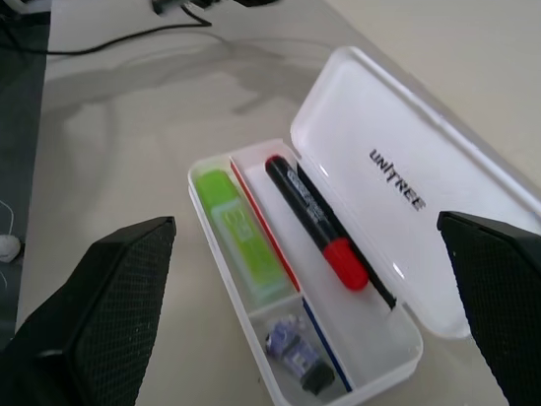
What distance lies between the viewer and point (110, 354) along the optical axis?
64 mm

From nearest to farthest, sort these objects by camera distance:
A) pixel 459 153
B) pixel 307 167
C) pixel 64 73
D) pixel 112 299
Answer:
pixel 112 299 → pixel 459 153 → pixel 307 167 → pixel 64 73

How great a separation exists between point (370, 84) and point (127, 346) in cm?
23.5

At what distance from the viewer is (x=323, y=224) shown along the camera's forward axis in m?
0.279

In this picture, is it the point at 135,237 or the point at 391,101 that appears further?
the point at 391,101

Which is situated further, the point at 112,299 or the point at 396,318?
the point at 396,318

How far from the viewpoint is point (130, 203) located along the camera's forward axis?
311mm

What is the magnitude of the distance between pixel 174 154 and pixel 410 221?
21.3cm

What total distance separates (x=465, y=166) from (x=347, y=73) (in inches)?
4.31

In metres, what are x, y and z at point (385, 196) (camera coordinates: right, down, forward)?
(0.076, -0.004, 0.253)

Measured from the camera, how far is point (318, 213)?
0.286 metres

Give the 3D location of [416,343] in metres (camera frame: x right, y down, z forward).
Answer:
(0.079, 0.077, 0.209)

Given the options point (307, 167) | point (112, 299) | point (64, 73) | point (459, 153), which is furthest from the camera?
point (64, 73)

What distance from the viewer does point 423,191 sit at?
0.231 m

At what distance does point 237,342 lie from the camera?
22.7cm

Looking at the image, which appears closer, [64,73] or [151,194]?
[151,194]

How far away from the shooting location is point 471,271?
8.6 cm

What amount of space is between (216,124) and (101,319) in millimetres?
328

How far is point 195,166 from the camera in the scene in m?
0.325

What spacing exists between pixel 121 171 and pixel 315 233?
17.9cm

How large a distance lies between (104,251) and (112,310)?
12 mm

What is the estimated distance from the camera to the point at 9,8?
34.0 cm

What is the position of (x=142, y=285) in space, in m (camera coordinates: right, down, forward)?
(-0.026, 0.017, 0.078)
